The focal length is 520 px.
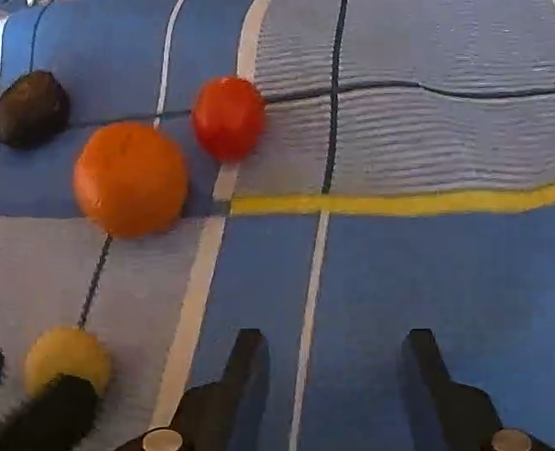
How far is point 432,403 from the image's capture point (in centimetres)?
9.0

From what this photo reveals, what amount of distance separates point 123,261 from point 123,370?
4.0cm

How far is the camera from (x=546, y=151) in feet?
0.481

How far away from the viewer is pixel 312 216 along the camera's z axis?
160 mm

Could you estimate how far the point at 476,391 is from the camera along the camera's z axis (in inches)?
3.65

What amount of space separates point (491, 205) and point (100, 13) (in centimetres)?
21.6

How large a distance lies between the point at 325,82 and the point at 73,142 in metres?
0.113

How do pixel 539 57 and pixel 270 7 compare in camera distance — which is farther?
pixel 270 7

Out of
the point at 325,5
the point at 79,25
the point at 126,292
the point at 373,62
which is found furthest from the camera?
the point at 79,25

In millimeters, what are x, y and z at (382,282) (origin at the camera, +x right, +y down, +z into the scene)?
(29, 16, 141)

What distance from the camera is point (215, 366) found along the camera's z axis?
0.142 m

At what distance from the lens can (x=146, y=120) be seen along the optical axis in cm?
20.6

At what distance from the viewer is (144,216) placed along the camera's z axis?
162 mm

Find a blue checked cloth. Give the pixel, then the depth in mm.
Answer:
[513,291], 128 mm

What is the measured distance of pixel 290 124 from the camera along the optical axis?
18.1cm

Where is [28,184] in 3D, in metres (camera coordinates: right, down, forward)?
(-0.110, -0.017, 0.210)

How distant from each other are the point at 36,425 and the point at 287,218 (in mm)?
96

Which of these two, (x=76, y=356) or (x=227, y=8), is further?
(x=227, y=8)
